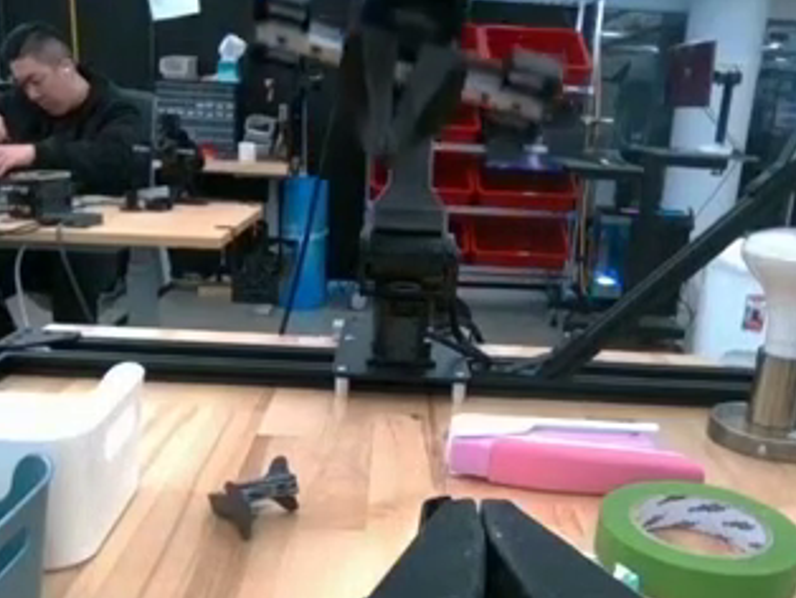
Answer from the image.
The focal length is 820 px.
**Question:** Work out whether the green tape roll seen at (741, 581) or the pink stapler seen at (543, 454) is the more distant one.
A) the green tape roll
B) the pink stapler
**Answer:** B

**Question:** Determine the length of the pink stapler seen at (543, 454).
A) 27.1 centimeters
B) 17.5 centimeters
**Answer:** B

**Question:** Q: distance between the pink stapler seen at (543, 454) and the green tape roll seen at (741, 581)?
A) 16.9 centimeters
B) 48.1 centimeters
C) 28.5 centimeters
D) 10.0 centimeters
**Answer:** A

